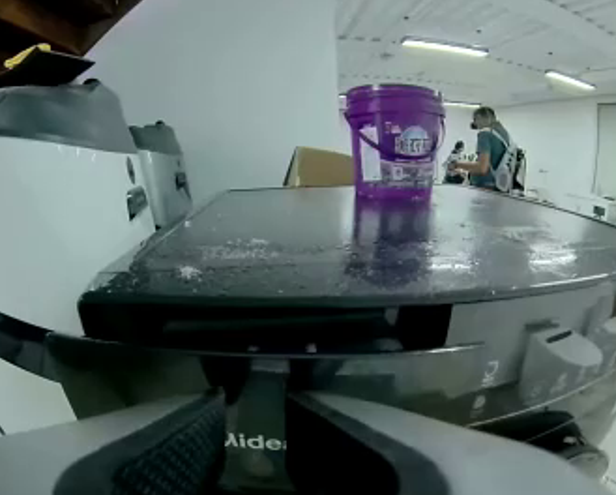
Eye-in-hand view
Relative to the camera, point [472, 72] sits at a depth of 411.9 centimeters.
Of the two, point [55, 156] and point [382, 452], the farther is point [55, 156].
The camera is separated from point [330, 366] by 11.5 centimeters.
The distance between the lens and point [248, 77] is 136.3 centimeters.
